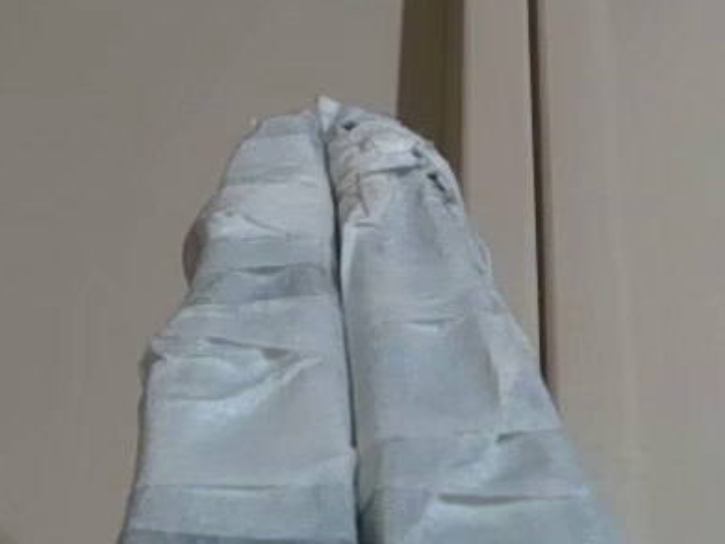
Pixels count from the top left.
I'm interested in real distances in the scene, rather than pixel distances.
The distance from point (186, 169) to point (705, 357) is twelve centimetres.
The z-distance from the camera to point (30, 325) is twenty-four centimetres.
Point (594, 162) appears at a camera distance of twenty-seven centimetres.
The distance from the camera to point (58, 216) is twenty-five centimetres.
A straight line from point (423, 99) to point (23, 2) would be ten centimetres long.
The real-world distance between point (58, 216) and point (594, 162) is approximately twelve centimetres.
